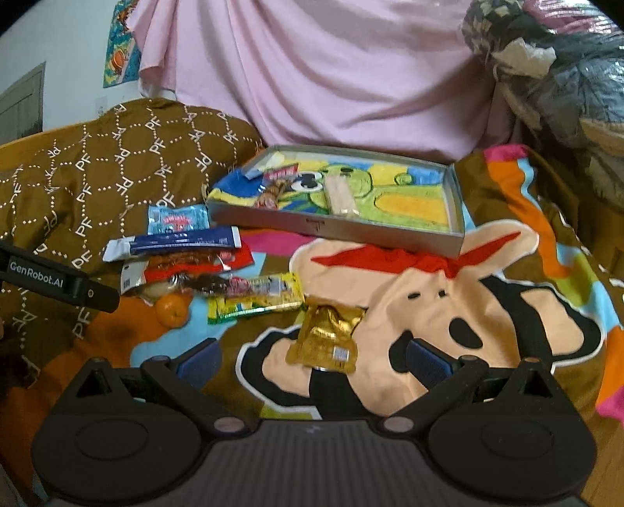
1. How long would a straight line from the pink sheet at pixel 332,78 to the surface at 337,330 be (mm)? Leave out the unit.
537
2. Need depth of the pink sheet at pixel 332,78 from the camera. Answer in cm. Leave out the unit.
52.7
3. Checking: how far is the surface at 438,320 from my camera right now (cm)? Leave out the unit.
25.4
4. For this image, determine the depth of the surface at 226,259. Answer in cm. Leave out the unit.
33.7
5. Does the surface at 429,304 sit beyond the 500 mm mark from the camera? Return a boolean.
false
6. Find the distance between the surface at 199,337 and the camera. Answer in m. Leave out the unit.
0.266
